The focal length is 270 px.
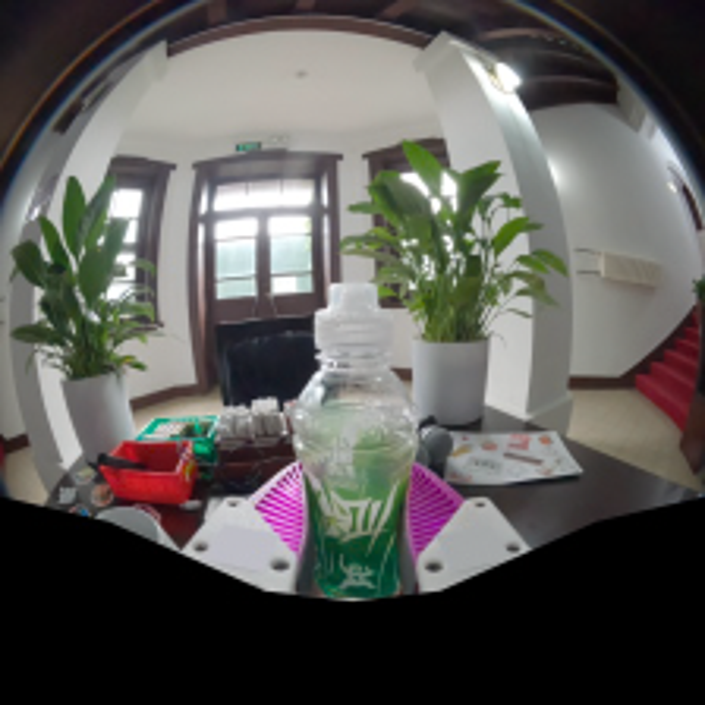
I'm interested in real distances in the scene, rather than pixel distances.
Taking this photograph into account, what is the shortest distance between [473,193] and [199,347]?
335.3cm

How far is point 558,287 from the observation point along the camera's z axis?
1.012 meters

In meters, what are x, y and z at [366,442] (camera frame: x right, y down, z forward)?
(0.004, 0.031, 0.090)

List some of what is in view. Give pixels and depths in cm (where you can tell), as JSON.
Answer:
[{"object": "wooden door", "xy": [259, 237], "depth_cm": 319.8}, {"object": "clear plastic bottle", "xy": [354, 442]}, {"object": "dark table", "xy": [599, 479]}]

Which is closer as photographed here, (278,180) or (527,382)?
(527,382)

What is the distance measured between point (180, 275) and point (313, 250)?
173.9 centimetres

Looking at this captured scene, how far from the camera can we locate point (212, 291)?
3174 mm

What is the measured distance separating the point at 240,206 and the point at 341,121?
1.764 meters

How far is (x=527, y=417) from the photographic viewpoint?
3.413ft

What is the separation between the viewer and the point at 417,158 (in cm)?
47.2

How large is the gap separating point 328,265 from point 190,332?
1.876 metres

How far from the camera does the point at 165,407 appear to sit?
252.7 cm

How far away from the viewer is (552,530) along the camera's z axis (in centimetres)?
17.8

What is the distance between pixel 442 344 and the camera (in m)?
0.456

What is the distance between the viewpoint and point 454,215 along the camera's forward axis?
46.6 centimetres

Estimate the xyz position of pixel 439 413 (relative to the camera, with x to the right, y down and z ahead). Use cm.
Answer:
(16.0, 11.8, 49.2)

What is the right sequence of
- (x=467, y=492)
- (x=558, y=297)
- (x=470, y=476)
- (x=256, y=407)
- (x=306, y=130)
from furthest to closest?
1. (x=306, y=130)
2. (x=558, y=297)
3. (x=256, y=407)
4. (x=470, y=476)
5. (x=467, y=492)

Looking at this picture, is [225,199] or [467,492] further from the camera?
[225,199]
